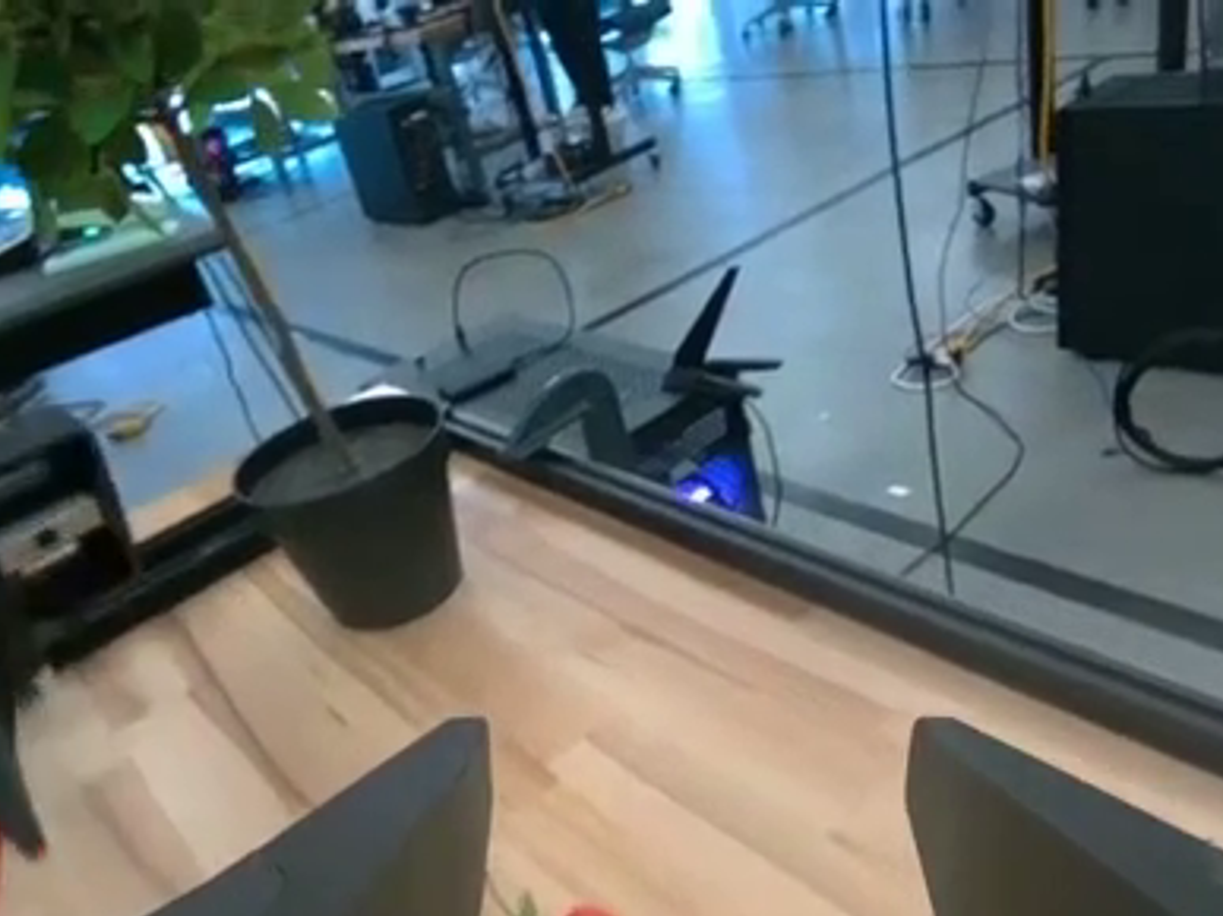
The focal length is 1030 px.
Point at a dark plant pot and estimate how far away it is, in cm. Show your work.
Pixel: (361, 522)
Opposite edges: (285, 549), (447, 484)
Apparent size = sqrt((447 - 285)**2 + (549 - 484)**2) = 175 px
Real size ~ 9.1 cm
Distance = focal length * real size / apparent size = 1030 * 9.1 / 175 = 53.6 cm
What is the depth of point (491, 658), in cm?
53.9
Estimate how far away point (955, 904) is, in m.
0.094
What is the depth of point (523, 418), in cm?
68.5
